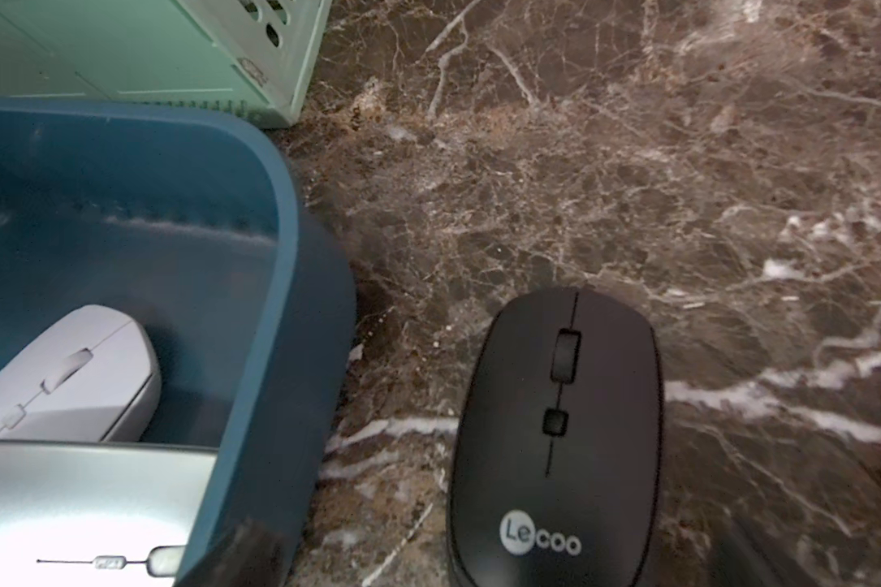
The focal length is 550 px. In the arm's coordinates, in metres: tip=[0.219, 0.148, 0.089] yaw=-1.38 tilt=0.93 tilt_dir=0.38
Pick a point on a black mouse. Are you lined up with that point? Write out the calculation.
Black mouse: pixel (558, 457)
Where the gripper would land if lowered vertically: (534, 544)
Offset right in the picture: about 0.007 m
Offset up in the picture: about 0.020 m
Picture right, in the arm's axes = (cos(yaw), sin(yaw)) = (cos(-1.38), sin(-1.38)) = (0.190, -0.982)
Picture up, in the arm's axes = (-sin(yaw), cos(yaw)) = (0.982, 0.190)
Move = offset right * picture right + offset up * picture up = 0.007 * (0.190, -0.982) + 0.020 * (0.982, 0.190) = (0.021, -0.003) m
Target = tip + move = (0.219, 0.148) + (0.021, -0.003) = (0.240, 0.145) m
Distance to move = sqrt(0.021^2 + (-0.003)^2) = 0.021 m
Lined up (within 0.02 m)? 0.021 >= 0.02, so no
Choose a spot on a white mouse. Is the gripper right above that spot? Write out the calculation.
White mouse: pixel (76, 390)
Where the gripper would land if lowered vertically: (534, 544)
Offset right in the picture: about -0.160 m
Offset up in the picture: about 0.043 m
Picture right, in the arm's axes = (cos(yaw), sin(yaw)) = (cos(-1.38), sin(-1.38)) = (0.190, -0.982)
Picture up, in the arm's axes = (-sin(yaw), cos(yaw)) = (0.982, 0.190)
Move = offset right * picture right + offset up * picture up = -0.160 * (0.190, -0.982) + 0.043 * (0.982, 0.190) = (0.012, 0.165) m
Target = tip + move = (0.219, 0.148) + (0.012, 0.165) = (0.231, 0.313) m
Distance to move = sqrt(0.012^2 + 0.165^2) = 0.165 m
Lined up (within 0.02 m)? 0.165 >= 0.02, so no
